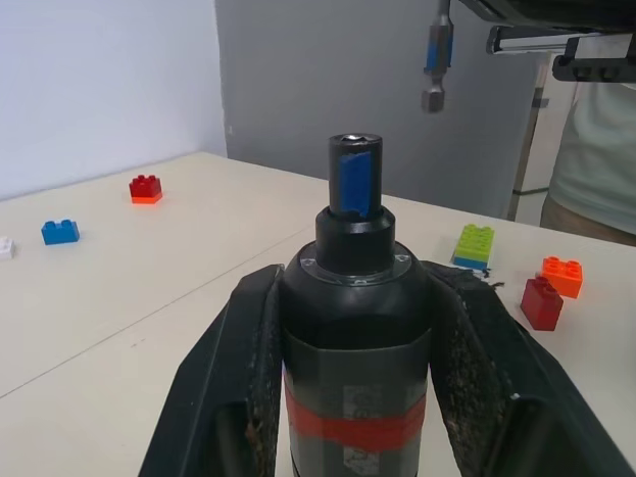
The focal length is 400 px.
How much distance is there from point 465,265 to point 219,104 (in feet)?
2.096

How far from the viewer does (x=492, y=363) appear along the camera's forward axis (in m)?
0.062

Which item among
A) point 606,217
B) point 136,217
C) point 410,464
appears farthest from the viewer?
point 606,217

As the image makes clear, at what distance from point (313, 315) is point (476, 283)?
32mm

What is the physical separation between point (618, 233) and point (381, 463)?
2.933 feet

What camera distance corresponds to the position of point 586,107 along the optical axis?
763 millimetres

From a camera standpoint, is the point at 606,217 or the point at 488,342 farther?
the point at 606,217

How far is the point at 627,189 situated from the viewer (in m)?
0.738

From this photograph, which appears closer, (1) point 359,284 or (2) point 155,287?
(1) point 359,284

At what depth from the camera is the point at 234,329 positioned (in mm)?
69

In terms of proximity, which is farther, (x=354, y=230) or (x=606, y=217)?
(x=606, y=217)

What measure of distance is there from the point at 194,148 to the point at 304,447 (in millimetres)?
805

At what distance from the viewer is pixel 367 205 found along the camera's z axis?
0.252ft

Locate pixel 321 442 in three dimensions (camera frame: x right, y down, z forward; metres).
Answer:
(0.001, 0.044, 0.087)

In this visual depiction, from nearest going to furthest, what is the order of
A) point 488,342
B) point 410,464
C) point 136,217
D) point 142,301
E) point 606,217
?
point 488,342 < point 410,464 < point 142,301 < point 136,217 < point 606,217

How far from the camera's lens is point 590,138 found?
755 millimetres

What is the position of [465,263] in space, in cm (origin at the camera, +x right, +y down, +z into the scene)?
(14.8, 2.5, 40.7)

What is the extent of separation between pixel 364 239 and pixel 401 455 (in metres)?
0.050

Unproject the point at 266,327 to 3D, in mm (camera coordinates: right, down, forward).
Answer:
(-9, 16, 71)

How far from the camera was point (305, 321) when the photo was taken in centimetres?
7.9

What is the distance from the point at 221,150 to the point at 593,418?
0.884 meters

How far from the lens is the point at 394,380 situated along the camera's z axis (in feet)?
0.263

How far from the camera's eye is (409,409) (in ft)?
0.279
